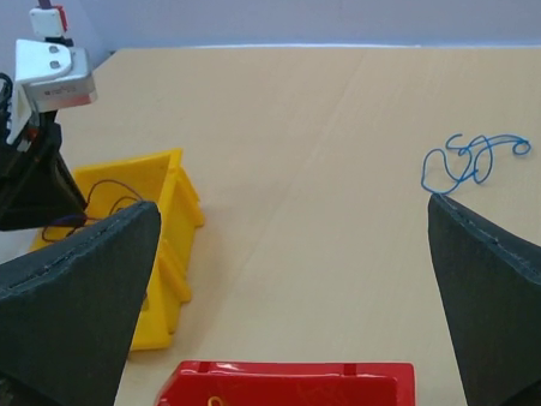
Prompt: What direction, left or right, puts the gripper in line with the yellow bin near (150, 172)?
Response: Left, as far as I can tell.

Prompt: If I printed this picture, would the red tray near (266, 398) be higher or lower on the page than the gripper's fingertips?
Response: In the picture, the red tray near (266, 398) appears lower than the gripper's fingertips.

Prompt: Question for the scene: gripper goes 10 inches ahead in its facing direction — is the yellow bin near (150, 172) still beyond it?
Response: no

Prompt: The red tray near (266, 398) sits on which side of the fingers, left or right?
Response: Easy: left.

